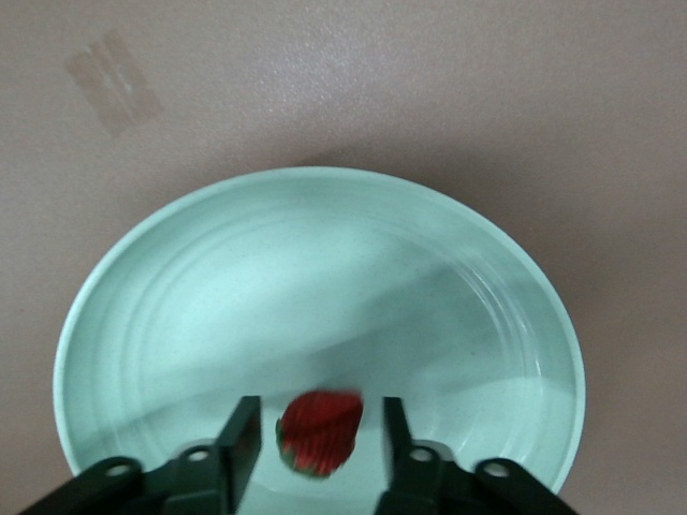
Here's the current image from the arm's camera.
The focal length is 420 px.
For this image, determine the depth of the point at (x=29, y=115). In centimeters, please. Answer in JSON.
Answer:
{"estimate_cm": 14.8}
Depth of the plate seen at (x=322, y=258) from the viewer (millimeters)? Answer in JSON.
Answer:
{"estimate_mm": 159}
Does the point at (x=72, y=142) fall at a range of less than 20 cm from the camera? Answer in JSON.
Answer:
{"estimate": true}
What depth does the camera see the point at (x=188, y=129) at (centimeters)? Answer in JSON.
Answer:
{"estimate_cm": 15.0}
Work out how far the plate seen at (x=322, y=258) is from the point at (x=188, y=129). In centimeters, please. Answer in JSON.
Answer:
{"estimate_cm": 6.8}
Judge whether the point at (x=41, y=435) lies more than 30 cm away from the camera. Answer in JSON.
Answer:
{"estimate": false}
